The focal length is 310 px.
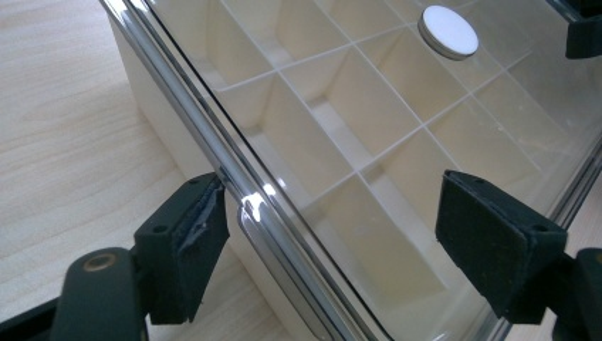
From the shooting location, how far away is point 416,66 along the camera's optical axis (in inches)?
8.51

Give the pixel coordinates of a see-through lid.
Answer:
[396, 134]

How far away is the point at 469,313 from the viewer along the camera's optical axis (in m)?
0.100

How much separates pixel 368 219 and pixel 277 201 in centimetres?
7.8

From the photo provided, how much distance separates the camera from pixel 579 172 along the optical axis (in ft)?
0.473

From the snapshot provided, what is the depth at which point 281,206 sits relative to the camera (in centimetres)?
8.3

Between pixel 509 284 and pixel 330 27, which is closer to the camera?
pixel 509 284

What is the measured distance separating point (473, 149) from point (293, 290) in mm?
185

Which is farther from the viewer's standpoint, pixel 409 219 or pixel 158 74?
pixel 409 219

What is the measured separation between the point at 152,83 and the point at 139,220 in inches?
2.92

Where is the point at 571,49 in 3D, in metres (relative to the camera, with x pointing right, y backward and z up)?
(0.174, -0.197, 0.078)

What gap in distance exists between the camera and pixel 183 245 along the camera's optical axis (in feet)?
0.218

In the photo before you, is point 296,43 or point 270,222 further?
point 296,43

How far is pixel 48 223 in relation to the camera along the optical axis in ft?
0.447

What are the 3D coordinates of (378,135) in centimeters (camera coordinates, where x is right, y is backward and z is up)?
(4.9, -19.8, 2.3)

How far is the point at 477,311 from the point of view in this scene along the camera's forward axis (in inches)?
3.71

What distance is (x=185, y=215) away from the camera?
70 millimetres

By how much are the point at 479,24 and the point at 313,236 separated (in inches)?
11.24
